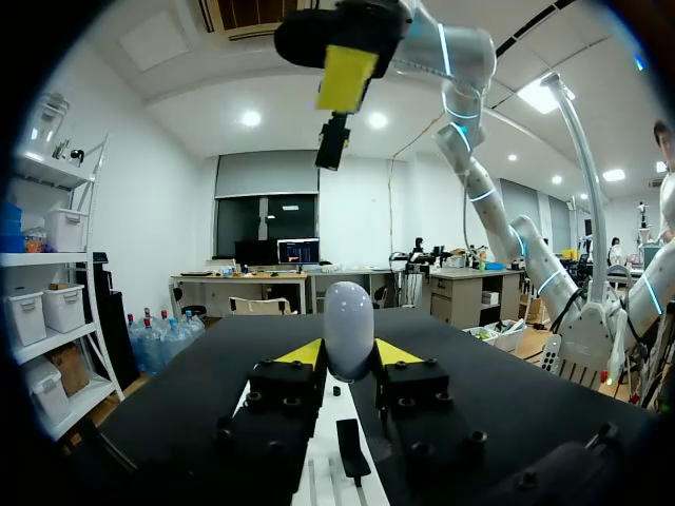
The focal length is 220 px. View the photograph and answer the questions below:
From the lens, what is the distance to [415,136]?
2545 mm

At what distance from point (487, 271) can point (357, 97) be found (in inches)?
92.77

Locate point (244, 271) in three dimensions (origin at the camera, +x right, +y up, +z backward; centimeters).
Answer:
(-115.7, -15.5, -229.4)

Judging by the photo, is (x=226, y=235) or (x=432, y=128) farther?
(x=226, y=235)

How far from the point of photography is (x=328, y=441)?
0.580 feet

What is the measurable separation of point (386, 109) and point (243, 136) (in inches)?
71.32

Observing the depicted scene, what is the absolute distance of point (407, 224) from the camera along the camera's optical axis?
3.19m

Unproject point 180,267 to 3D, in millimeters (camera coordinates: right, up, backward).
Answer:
(-2141, -124, -2266)

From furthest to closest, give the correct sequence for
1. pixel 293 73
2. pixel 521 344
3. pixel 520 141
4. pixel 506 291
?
pixel 520 141, pixel 506 291, pixel 521 344, pixel 293 73

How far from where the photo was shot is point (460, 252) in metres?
2.61

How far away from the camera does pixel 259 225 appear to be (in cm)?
299.0

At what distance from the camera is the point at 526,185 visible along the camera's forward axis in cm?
364.8

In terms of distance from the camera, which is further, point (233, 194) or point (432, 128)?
point (233, 194)

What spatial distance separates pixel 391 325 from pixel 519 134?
3147mm

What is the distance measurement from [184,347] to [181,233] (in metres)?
1.75

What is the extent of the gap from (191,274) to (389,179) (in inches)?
117.96

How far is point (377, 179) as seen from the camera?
3139 mm

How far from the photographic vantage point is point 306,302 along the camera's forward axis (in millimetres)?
2626

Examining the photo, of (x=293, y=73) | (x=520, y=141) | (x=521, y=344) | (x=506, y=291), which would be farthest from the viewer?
(x=520, y=141)

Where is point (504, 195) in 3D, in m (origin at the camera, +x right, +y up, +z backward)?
(3.164, 1.252, -3.544)

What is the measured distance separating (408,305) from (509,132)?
273.3 cm

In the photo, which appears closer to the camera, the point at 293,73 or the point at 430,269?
the point at 293,73

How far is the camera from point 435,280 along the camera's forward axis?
207.3 centimetres
